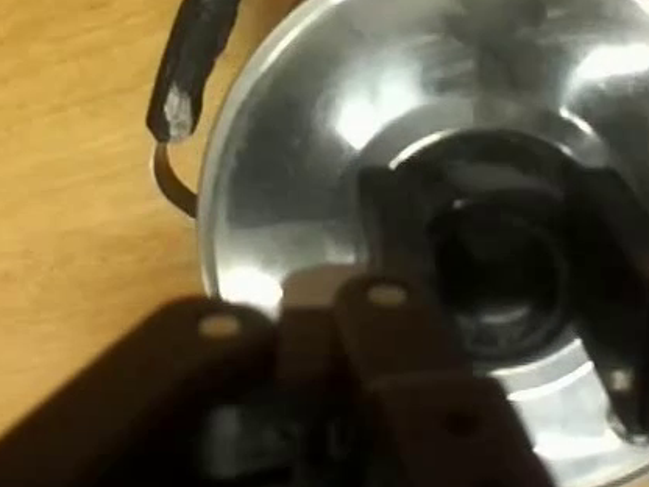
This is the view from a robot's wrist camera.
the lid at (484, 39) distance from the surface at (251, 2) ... 7.6 in
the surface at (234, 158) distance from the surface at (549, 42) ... 2.1 in
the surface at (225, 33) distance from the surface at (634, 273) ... 7.1 in
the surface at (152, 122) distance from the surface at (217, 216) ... 5.2 in
